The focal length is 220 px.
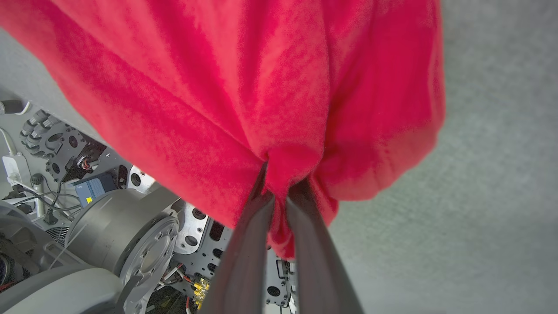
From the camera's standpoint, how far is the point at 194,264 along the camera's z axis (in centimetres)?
46.7
